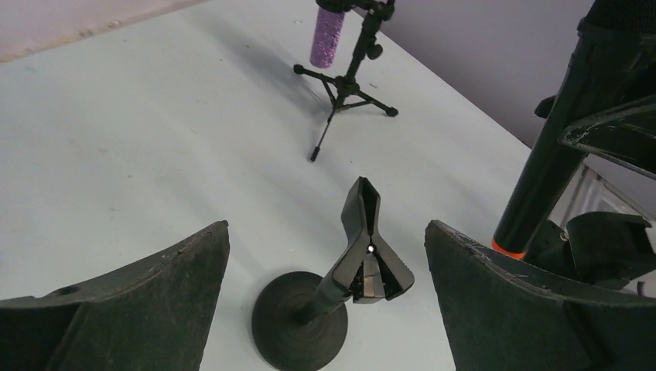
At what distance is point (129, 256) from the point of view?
14.54 inches

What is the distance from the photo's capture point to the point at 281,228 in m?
0.44

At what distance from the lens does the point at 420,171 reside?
550mm

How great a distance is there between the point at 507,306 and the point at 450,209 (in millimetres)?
470

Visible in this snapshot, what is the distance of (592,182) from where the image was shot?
655 mm

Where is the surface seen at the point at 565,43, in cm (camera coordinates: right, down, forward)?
(41.4, -25.1, 58.1)

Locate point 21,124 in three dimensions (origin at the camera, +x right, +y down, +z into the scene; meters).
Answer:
(-0.387, -0.077, 0.412)

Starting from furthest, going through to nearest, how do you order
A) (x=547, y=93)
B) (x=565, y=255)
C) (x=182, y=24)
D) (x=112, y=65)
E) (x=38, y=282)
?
1. (x=547, y=93)
2. (x=182, y=24)
3. (x=112, y=65)
4. (x=565, y=255)
5. (x=38, y=282)

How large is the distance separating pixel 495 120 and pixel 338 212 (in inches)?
18.86

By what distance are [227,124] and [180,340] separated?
1.418 feet

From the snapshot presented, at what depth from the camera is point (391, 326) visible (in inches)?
16.11

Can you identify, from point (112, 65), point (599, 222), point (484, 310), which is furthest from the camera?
point (112, 65)

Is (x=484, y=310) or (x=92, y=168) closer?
(x=484, y=310)

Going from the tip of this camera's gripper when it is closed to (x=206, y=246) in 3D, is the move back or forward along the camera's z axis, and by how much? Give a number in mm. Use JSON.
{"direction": "back", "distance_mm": 28}

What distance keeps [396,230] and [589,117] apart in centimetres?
28.9

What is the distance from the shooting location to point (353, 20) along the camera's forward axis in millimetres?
724

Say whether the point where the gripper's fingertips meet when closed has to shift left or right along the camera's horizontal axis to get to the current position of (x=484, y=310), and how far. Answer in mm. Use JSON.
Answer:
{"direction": "right", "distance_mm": 45}

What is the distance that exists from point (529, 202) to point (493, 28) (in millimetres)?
494

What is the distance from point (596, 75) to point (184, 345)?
10.94 inches

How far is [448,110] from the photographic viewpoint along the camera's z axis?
652mm

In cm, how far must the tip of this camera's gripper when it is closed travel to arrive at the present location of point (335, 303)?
9.8

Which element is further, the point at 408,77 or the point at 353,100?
the point at 408,77

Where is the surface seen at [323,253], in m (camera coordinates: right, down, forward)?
(-0.009, 0.088, 0.434)

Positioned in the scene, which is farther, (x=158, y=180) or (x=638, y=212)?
(x=638, y=212)

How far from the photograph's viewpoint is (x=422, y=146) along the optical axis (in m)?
0.58

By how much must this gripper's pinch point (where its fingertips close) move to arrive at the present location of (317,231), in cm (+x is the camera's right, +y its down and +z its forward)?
(-1.6, 4.2, 29.8)

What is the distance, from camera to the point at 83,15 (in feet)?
1.67
